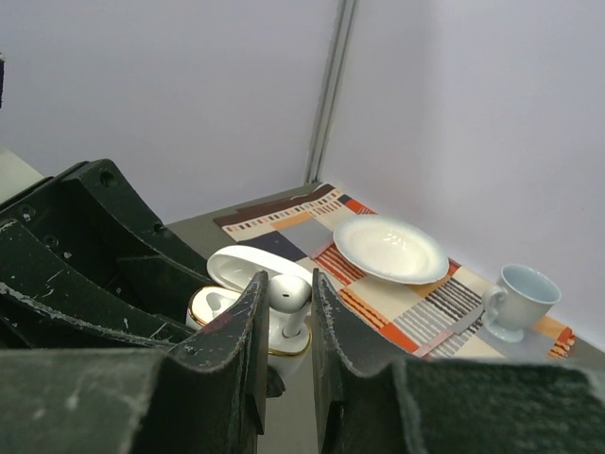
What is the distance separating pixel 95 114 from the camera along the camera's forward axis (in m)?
0.54

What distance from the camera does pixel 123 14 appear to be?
19.80 inches

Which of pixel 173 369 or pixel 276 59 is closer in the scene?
pixel 173 369

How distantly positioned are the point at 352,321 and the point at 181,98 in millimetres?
621

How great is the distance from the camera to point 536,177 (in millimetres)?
618

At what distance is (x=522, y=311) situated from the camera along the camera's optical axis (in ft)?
1.73

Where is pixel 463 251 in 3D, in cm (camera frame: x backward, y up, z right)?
(-74.4, -4.2, 32.5)

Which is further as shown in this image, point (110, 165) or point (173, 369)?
point (110, 165)

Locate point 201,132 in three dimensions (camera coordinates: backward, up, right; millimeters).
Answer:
(-679, 178, -185)

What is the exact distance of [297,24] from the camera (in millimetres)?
709

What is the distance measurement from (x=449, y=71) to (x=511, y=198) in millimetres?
255

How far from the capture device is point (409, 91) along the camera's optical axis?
734 millimetres

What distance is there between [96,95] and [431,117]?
1.902ft

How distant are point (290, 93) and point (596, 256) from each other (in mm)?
629

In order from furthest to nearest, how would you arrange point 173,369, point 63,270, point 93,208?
point 93,208
point 63,270
point 173,369

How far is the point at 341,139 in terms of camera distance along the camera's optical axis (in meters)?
0.88

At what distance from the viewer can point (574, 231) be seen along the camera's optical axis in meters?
0.60

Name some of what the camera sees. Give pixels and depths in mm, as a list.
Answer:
- earbud (287, 291): 119 mm
